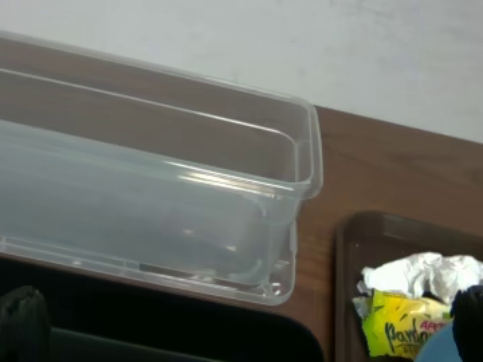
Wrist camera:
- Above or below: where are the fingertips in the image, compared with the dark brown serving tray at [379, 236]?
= below
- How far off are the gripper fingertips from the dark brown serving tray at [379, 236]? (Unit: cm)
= 31.8
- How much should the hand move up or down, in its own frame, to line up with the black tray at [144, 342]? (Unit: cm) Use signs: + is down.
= 14.1
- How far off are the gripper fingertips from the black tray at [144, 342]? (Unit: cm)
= 19.1
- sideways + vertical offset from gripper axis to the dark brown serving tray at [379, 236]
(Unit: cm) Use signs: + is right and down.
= [11.5, 16.3]
